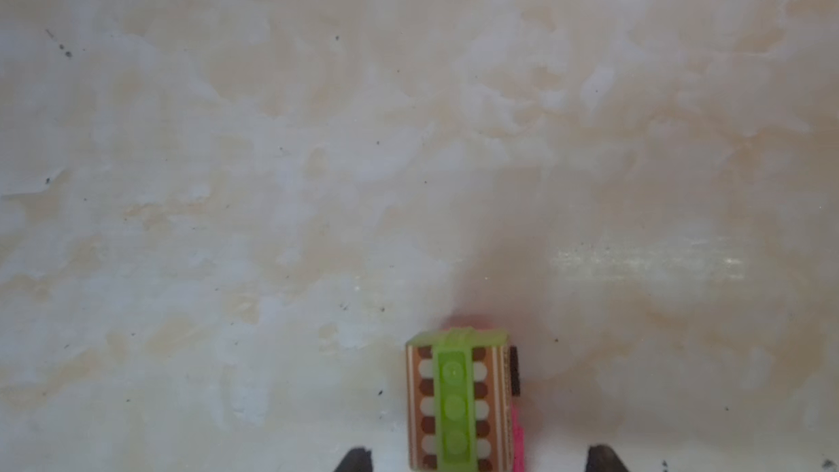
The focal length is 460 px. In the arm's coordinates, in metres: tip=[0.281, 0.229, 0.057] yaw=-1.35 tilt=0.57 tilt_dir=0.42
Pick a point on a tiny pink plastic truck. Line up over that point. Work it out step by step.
Tiny pink plastic truck: pixel (465, 430)
Where the gripper would land: (480, 439)
Gap right in the picture ≈ -0.004 m
Gap up in the picture ≈ 0.002 m
Picture right, in the arm's axes = (cos(yaw), sin(yaw)) = (cos(-1.35), sin(-1.35)) = (0.219, -0.976)
Picture up, in the arm's axes = (-sin(yaw), cos(yaw)) = (0.976, 0.219)
Move = gap right × picture right + gap up × picture up = -0.004 × (0.219, -0.976) + 0.002 × (0.976, 0.219) = (0.001, 0.004) m
Target = tip + move = (0.281, 0.229) + (0.001, 0.004) = (0.282, 0.233) m
Distance to move = √(0.001² + 0.004²) = 0.004 m
Lined up before the move (within 0.02 m)? 0.004 < 0.02, so yes
